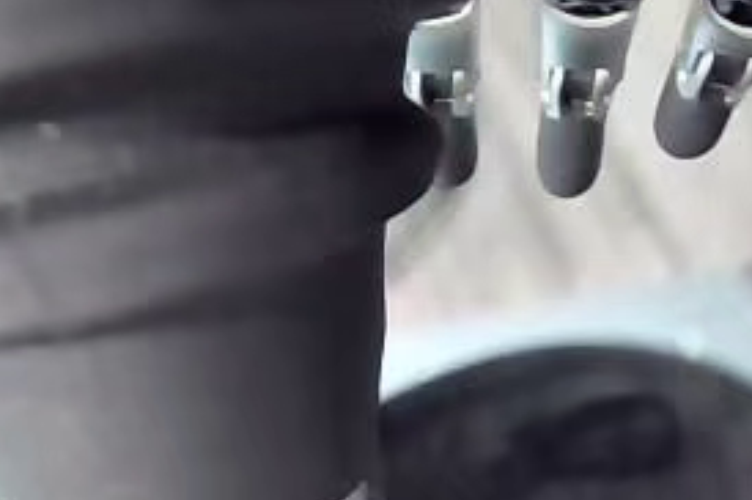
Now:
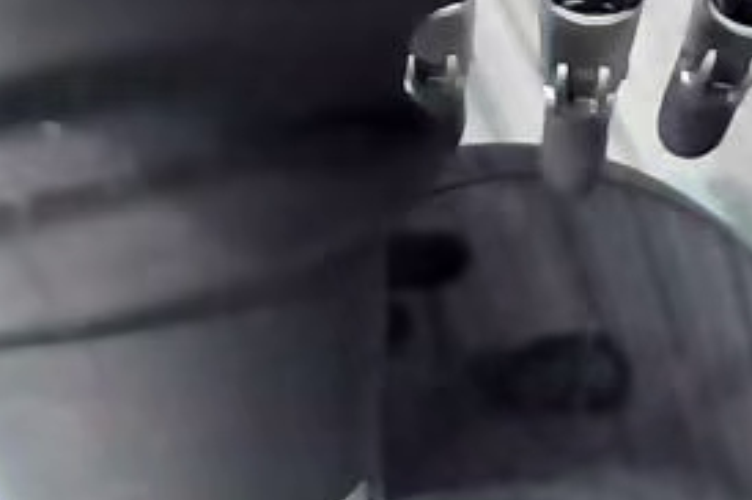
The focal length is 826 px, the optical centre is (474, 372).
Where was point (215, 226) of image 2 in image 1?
on the gripper
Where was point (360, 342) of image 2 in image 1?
on the gripper
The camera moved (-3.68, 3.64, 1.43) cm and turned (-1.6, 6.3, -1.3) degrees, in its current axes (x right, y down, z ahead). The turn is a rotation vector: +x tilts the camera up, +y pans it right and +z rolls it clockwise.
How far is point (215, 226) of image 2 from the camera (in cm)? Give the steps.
In image 1: it moves with the camera, so can't triangulate
Depth ≈ 6.0 cm
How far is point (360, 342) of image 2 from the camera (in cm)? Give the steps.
In image 1: it moves with the camera, so can't triangulate
Depth ≈ 7.8 cm
